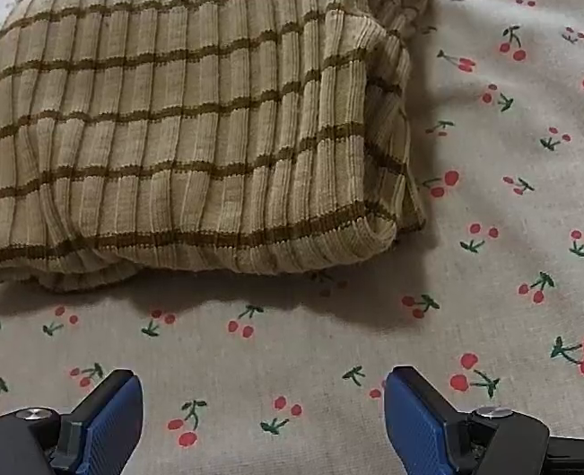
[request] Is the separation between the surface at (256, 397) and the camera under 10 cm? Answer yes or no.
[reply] No.
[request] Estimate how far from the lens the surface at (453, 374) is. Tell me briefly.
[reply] Roughly 19.6 cm.
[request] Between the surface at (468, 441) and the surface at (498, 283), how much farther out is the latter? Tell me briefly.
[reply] Around 11.8 cm deeper.
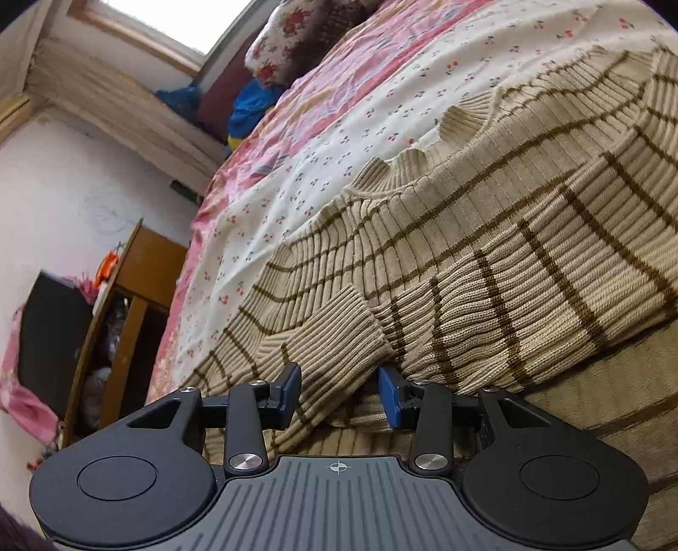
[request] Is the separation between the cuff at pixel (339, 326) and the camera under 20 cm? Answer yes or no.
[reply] Yes.
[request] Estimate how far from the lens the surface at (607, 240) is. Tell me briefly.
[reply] Roughly 8.3 cm.
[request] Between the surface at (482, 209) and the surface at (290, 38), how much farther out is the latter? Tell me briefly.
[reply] Around 89.8 cm deeper.
